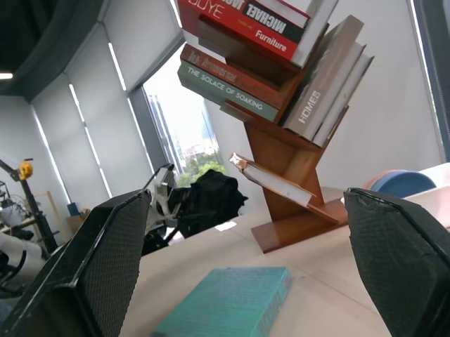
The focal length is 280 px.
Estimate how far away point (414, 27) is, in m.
0.89
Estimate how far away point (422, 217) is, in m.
0.07
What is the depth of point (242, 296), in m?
0.44
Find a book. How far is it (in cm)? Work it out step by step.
Pixel: (266, 178)
Opposite edges: (266, 187), (274, 172)
Apparent size = √((274 − 266)² + (187 − 172)²) = 17 px
Actual size ≈ 3.3 cm
Distance = focal length × actual size / apparent size = 280 × 3.3 / 17 = 54.4 cm
